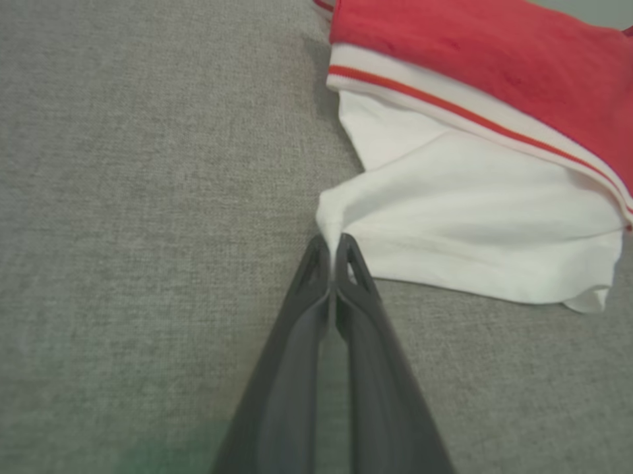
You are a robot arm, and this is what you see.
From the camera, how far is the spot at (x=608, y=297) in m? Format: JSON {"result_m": 0.131}
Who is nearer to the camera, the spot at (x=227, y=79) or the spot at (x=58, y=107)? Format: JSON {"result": "spot at (x=58, y=107)"}
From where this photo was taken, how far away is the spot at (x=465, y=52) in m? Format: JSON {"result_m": 0.130}
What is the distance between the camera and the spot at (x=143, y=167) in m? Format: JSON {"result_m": 0.106}
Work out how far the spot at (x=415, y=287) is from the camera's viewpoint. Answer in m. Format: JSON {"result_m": 0.112}
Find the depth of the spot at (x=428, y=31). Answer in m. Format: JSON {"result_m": 0.130}
